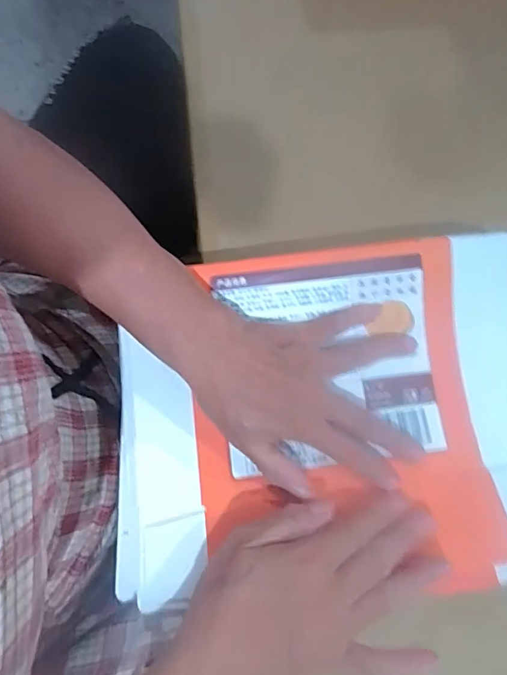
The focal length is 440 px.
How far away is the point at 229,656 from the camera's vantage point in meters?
0.280

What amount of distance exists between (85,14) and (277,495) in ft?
4.630

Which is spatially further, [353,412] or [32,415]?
[353,412]

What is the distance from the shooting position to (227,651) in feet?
0.919

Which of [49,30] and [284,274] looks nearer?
[284,274]

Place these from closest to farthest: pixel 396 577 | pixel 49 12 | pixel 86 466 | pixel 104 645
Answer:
1. pixel 396 577
2. pixel 86 466
3. pixel 104 645
4. pixel 49 12

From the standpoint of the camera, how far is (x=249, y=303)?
13.35 inches

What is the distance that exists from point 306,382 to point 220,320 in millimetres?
75

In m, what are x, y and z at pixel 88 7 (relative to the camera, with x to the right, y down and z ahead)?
(-0.490, -0.981, 1.118)

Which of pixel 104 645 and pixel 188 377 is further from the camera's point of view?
pixel 104 645

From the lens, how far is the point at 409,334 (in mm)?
351

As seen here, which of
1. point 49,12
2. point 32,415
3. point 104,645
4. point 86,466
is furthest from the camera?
point 49,12

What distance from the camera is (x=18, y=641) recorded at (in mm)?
190

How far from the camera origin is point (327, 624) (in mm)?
293

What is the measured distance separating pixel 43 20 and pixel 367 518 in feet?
4.864

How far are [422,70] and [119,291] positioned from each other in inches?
16.04

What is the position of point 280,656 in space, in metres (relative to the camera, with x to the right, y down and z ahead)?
(0.013, 0.168, 0.283)

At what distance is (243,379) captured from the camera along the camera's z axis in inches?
11.92

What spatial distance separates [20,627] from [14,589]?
0.015 m

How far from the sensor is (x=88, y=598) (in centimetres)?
43.2

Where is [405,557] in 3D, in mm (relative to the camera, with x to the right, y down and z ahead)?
(96, 134, 321)

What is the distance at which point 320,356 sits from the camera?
0.333 m

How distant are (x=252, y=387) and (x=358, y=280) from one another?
116mm
